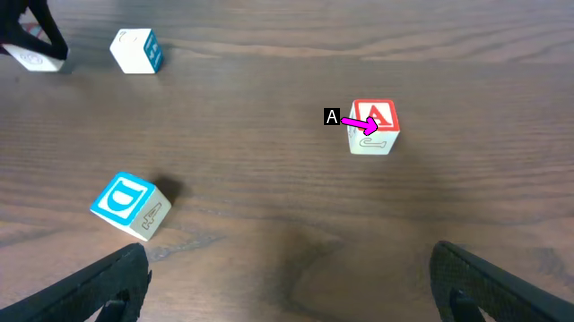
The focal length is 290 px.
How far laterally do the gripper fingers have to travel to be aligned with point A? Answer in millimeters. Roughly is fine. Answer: 62 mm right
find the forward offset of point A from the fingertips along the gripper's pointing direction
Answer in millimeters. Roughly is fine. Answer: about 123 mm
